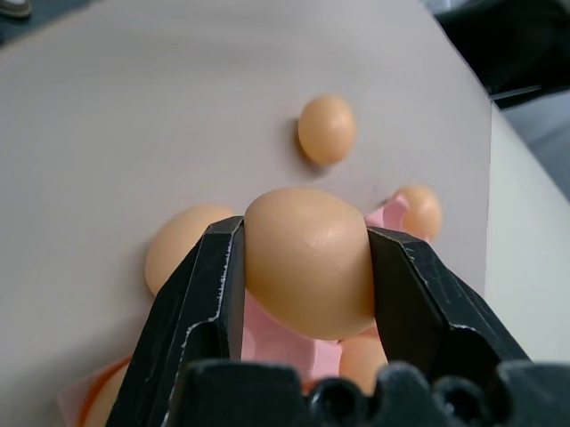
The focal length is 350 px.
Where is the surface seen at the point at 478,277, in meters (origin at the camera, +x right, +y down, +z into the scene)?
(0.190, 0.065, 0.340)

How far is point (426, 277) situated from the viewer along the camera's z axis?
6.8cm

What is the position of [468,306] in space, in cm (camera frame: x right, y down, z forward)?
(3.3, 1.7, 6.3)

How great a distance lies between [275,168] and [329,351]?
0.12 meters

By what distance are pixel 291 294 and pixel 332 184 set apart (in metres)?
0.18

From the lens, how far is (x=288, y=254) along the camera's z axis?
0.290ft

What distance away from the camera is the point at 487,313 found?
63 mm

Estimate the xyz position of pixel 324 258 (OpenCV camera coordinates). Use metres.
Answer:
(0.010, 0.012, 0.087)

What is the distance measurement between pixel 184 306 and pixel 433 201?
9.83 inches

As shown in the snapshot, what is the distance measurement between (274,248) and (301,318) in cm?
1.9

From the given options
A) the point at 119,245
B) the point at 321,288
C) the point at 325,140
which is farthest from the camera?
the point at 325,140

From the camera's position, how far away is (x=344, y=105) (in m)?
0.24

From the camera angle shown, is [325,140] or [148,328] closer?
[148,328]

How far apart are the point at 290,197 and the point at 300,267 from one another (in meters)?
0.02

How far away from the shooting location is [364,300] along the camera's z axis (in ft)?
0.29

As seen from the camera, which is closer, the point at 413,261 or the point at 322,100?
the point at 413,261

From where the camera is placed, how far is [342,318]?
0.291 feet

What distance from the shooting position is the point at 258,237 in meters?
0.09

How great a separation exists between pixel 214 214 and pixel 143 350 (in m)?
0.11

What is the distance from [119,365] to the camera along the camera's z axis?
4.63 inches

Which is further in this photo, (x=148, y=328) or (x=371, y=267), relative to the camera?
(x=371, y=267)

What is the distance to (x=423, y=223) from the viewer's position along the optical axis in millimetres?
260

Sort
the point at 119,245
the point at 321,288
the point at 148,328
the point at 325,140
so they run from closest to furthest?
the point at 148,328
the point at 321,288
the point at 119,245
the point at 325,140
